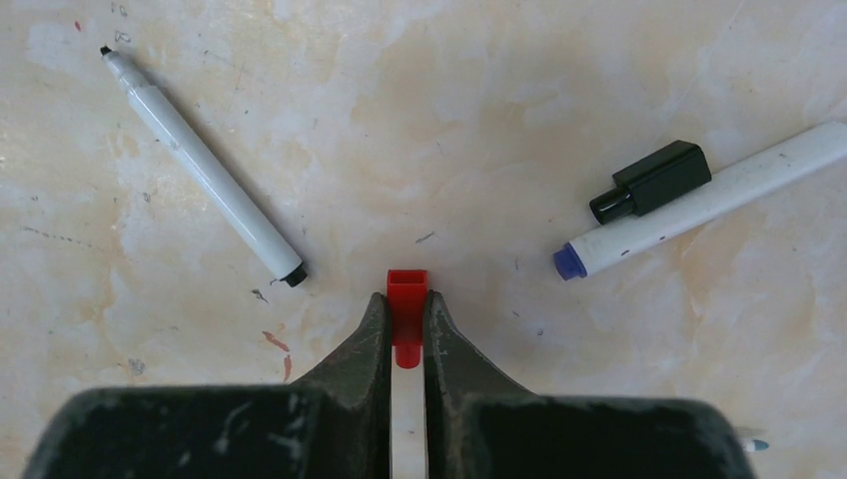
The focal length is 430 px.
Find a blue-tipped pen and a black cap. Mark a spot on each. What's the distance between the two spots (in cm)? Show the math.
Blue-tipped pen: pixel (699, 204), depth ≈ 13.3 cm
Black cap: pixel (654, 180), depth ≈ 12.9 cm
Difference in the image plane ≈ 1.8 cm
Depth difference = 13.3 − 12.9 = 0.4 cm
Straight-line distance = √(difference in the image plane² + depth difference²) = √(1.8² + 0.4²) = 1.8 cm
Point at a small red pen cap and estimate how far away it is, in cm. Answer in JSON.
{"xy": [407, 291], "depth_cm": 13.7}
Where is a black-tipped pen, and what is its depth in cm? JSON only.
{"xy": [200, 165], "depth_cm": 12.7}
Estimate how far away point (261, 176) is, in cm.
13.6
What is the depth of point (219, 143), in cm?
13.1
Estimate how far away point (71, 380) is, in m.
0.16
